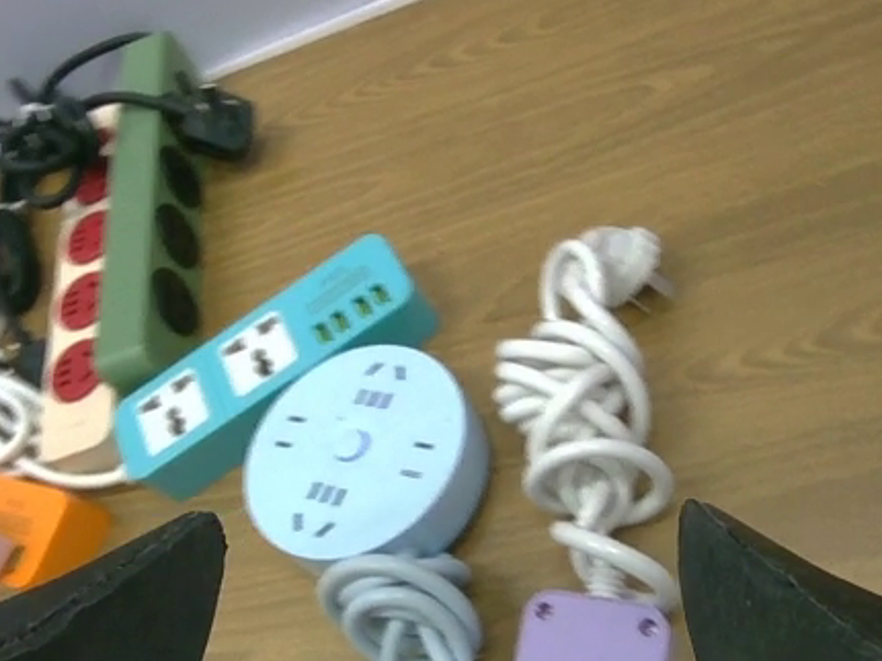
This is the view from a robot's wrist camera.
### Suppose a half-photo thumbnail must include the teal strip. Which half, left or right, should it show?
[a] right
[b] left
[b] left

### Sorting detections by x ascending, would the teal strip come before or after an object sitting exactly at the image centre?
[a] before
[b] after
[a] before

